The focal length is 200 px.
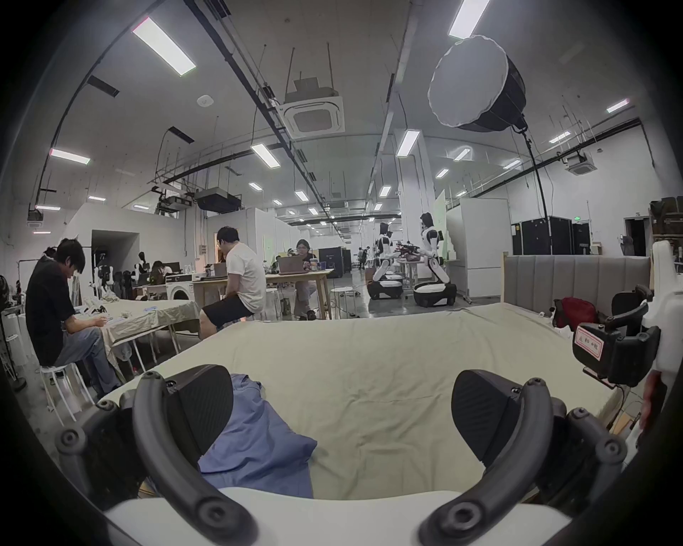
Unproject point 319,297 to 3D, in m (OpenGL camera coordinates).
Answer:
(-0.236, -0.254, -2.137)

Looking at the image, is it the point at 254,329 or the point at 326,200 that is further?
the point at 326,200

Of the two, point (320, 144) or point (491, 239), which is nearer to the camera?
point (491, 239)

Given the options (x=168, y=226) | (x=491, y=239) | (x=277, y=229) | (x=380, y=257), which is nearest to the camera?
(x=491, y=239)

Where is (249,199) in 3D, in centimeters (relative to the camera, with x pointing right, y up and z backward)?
(-372.9, 295.8, -725.8)

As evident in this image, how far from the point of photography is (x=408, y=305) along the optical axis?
3.375 meters

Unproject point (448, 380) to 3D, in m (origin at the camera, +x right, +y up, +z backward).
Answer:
(0.328, -0.332, -0.517)

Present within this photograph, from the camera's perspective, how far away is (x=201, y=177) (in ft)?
19.615

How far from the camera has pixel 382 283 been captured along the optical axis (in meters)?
3.927

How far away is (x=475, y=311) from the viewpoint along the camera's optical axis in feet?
3.697

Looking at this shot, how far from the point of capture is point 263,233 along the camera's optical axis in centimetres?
735.0

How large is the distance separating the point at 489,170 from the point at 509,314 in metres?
8.570

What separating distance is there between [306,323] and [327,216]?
7.755m

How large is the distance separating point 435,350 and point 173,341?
2253 mm

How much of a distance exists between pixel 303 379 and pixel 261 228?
7.489 meters

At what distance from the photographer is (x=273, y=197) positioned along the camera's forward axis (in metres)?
7.897

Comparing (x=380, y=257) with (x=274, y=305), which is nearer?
(x=274, y=305)

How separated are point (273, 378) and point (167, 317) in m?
1.474

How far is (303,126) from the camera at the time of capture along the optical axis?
9.421ft

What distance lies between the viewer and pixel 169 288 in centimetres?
214.8

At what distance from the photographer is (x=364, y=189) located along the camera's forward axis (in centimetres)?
832.5

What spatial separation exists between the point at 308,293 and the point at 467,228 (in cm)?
275.5

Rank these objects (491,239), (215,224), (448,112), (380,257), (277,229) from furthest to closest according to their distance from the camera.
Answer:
(277,229) > (215,224) > (380,257) > (491,239) > (448,112)
